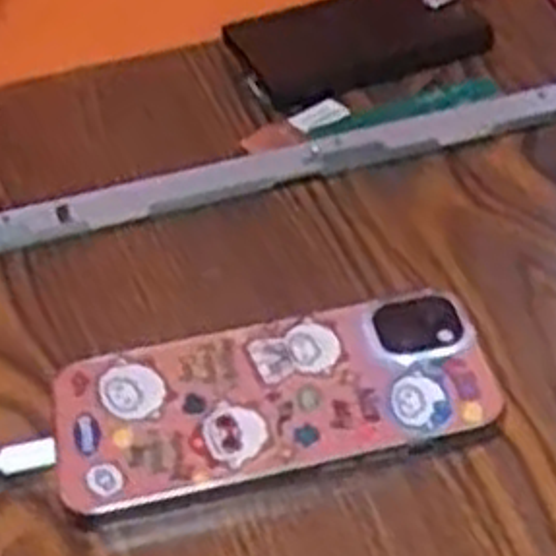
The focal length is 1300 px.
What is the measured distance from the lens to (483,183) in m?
0.51

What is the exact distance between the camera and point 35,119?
1.897 feet

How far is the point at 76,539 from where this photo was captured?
0.41m

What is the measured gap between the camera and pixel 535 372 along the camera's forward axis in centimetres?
42.5

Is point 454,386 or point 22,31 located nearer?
point 454,386

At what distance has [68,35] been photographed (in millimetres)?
589

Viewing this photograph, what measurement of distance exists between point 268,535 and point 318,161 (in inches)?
6.92

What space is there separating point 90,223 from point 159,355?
97 millimetres

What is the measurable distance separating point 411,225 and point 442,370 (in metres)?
0.08

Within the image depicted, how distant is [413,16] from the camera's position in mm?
573

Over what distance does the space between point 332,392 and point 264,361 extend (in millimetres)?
28

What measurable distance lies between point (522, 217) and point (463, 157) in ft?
0.13

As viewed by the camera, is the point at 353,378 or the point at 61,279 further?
the point at 61,279

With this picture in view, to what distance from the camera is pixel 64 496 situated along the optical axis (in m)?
0.41

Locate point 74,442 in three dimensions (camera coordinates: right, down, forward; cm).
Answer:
(-6.4, 5.2, 42.4)

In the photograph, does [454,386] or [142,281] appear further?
[142,281]

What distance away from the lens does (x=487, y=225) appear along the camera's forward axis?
48.9 cm

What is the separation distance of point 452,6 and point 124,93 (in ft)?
0.49

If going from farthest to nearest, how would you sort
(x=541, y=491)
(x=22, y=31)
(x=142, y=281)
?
(x=22, y=31) → (x=142, y=281) → (x=541, y=491)

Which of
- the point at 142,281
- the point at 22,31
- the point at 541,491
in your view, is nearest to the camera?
the point at 541,491

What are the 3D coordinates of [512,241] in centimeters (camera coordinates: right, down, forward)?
(8.8, -1.4, 48.2)

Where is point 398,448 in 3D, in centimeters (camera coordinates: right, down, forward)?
(3.8, 5.4, 41.0)

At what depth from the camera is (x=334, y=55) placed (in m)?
0.57
